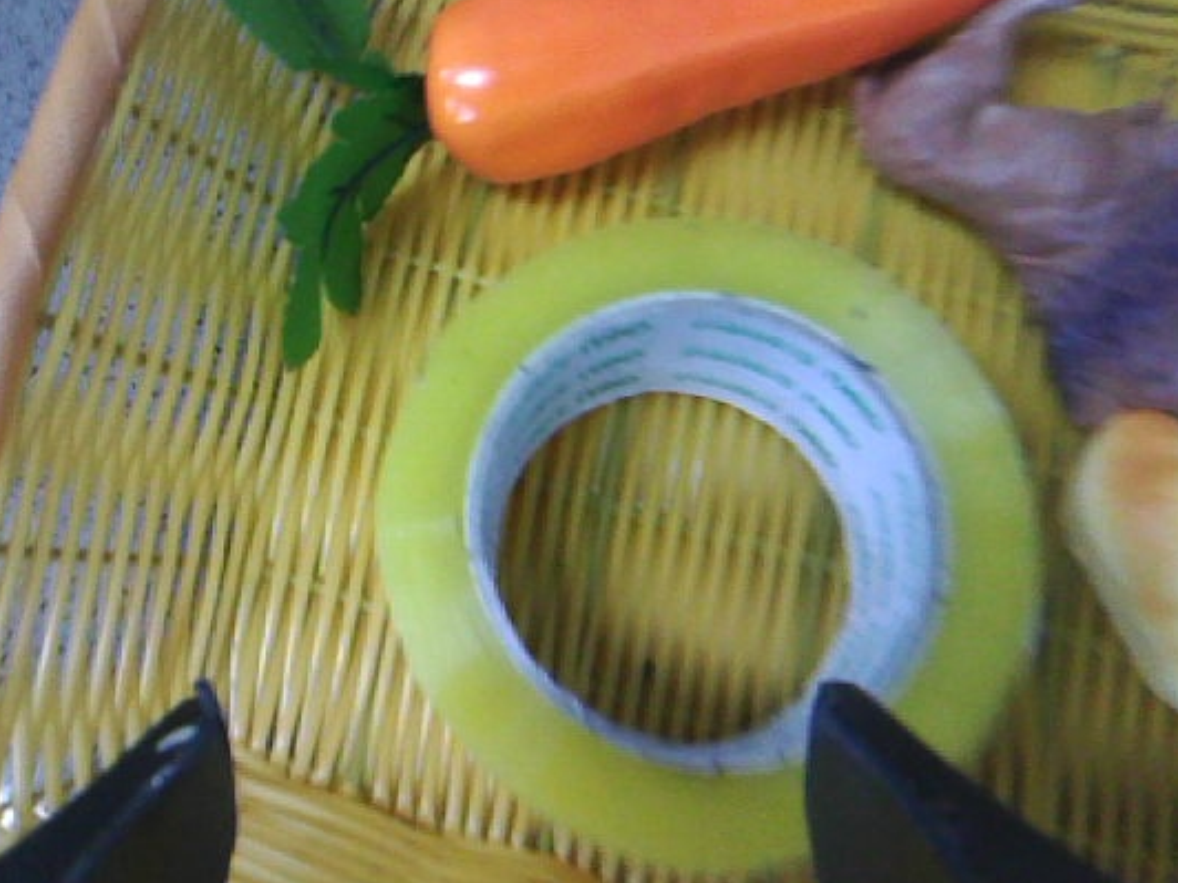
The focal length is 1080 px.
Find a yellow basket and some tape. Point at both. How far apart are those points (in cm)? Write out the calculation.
Yellow basket: pixel (133, 516), depth ~ 22.0 cm
Tape: pixel (762, 319), depth ~ 19.2 cm
Difference across the image ~ 12.6 cm
Depth difference = 22.0 - 19.2 = 2.8 cm
Distance = sqrt(difference across the image**2 + depth difference**2) = sqrt(12.6**2 + 2.8**2) = 12.9 cm
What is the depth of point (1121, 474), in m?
0.21
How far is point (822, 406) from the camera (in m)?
0.20
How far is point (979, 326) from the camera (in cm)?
24.0
